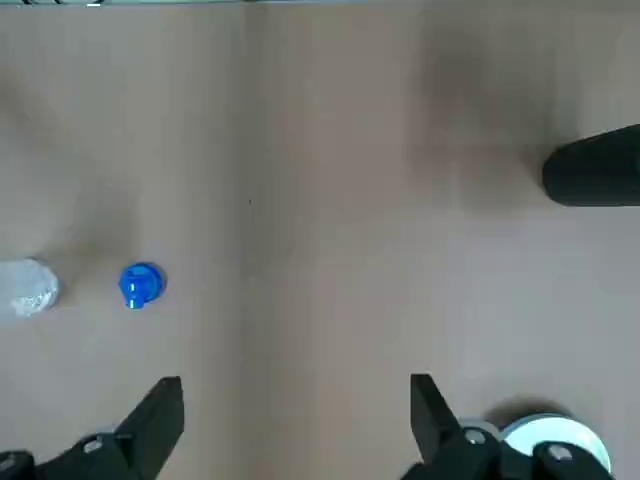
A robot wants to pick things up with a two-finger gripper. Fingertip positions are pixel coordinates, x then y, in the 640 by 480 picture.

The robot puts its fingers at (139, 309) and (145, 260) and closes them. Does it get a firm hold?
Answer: Yes

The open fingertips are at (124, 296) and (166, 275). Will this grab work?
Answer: Yes

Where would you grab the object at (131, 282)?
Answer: [[133, 259], [154, 308]]

